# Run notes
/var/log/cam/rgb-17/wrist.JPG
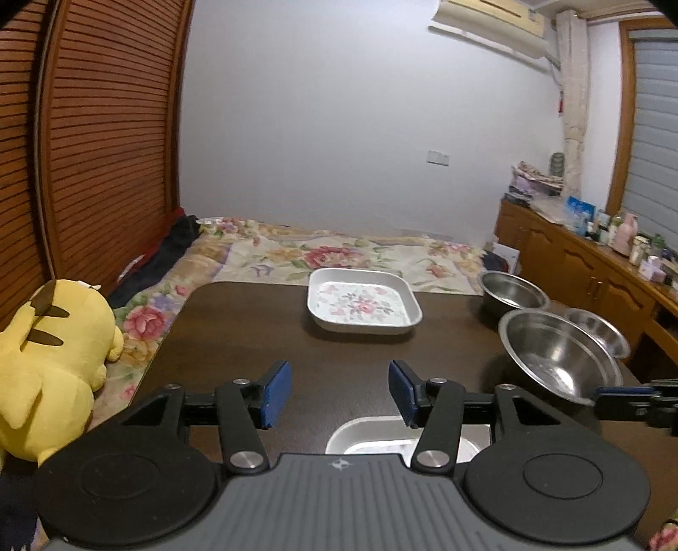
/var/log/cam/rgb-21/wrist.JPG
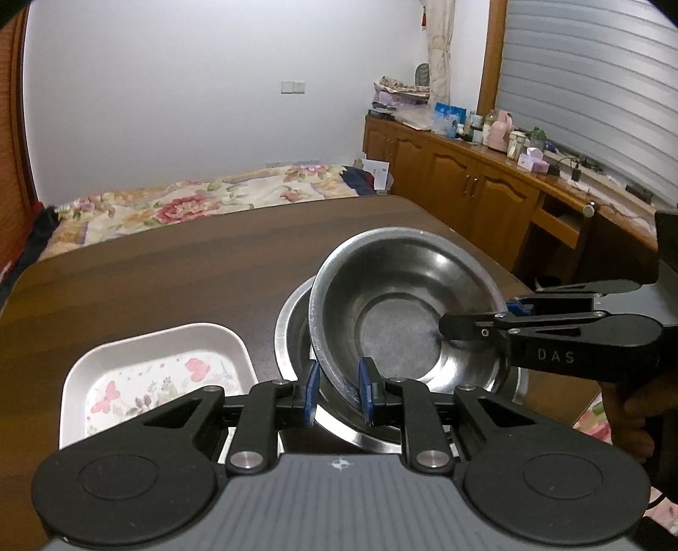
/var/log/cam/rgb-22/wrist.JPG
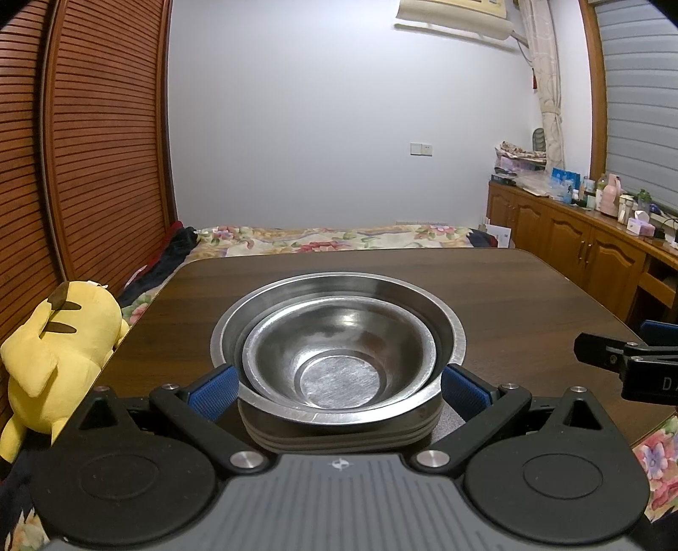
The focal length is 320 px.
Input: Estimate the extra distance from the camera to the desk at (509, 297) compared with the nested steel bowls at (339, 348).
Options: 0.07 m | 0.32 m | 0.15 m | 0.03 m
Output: 0.15 m
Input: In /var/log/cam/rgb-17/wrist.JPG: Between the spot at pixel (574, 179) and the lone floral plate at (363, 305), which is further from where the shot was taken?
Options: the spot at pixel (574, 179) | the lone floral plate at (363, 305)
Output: the spot at pixel (574, 179)
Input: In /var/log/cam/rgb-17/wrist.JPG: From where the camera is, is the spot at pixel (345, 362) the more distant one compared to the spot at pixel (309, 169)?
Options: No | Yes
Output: No
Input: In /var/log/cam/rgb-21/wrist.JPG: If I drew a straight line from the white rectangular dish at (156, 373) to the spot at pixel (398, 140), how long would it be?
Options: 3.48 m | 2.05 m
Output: 2.05 m
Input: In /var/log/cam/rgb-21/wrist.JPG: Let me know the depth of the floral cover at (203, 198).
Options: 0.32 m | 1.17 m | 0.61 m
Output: 1.17 m
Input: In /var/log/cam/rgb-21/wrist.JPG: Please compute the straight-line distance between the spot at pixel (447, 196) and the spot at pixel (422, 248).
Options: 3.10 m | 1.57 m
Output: 1.57 m
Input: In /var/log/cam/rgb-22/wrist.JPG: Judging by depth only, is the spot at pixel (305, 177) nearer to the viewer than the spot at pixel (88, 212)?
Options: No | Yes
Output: No
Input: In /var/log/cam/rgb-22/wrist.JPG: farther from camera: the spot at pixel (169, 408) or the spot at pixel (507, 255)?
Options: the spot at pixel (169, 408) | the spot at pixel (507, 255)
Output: the spot at pixel (507, 255)
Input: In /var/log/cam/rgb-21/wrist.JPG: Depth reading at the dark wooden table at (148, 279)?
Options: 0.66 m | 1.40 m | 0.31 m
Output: 0.31 m
